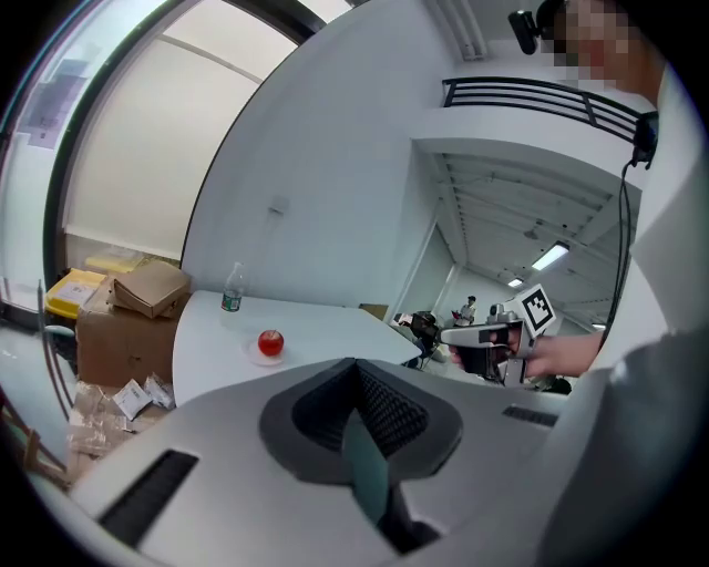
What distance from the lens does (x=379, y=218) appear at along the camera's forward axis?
1323 millimetres

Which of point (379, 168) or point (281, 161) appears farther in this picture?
point (379, 168)

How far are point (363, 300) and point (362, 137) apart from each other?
1.347 meters

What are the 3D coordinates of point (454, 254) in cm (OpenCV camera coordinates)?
(274.9, -76.5, 419.8)

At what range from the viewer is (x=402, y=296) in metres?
2.254

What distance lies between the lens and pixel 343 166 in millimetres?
899

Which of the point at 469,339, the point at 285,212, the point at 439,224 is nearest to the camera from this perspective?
the point at 469,339

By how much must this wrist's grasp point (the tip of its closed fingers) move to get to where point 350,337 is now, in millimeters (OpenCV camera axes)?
(-31, 222, 692)

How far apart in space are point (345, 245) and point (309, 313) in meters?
0.556

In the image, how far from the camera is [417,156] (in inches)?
53.00

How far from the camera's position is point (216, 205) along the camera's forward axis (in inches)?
21.51

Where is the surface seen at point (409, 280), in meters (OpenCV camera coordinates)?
(0.732, -0.014, 2.203)

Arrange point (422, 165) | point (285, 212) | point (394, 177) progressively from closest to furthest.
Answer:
point (285, 212)
point (394, 177)
point (422, 165)

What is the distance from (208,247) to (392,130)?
4.750 feet

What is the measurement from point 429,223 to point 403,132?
123.0 cm

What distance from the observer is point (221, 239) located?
2.021 ft

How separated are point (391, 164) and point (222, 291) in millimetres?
1446

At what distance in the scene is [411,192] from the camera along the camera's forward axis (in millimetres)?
1505

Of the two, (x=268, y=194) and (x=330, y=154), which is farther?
(x=330, y=154)

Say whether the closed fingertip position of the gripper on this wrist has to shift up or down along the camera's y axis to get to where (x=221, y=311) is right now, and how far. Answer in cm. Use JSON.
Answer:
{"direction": "down", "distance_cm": 4.7}

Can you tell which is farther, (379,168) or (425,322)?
(425,322)

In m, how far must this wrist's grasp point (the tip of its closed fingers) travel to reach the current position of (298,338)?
0.582

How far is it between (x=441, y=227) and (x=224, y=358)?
352.3cm

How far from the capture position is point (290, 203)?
786mm

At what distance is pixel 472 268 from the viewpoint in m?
4.851

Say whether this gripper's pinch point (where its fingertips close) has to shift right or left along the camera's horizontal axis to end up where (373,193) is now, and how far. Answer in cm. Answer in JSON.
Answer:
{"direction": "right", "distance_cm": 13.1}

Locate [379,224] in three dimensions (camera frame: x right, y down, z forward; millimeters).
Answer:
(202, -483, 1349)
